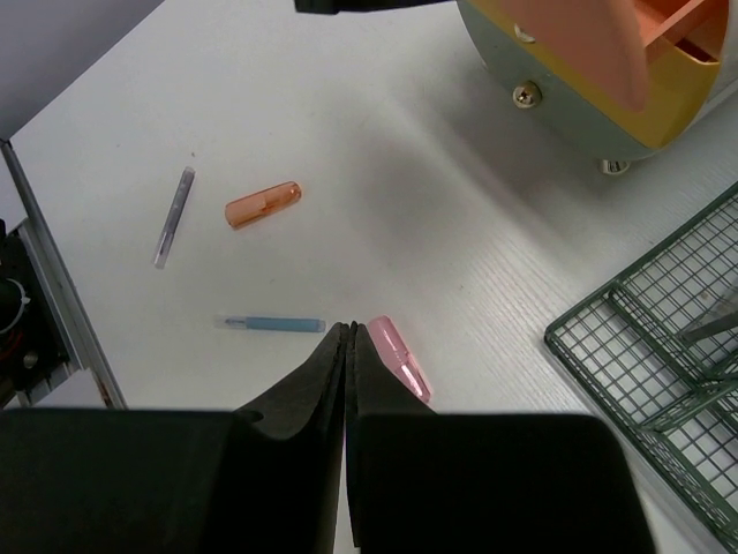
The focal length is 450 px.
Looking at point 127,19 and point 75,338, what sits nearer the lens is point 75,338.
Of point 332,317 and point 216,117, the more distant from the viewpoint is point 216,117.
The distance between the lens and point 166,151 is 54.8 cm.
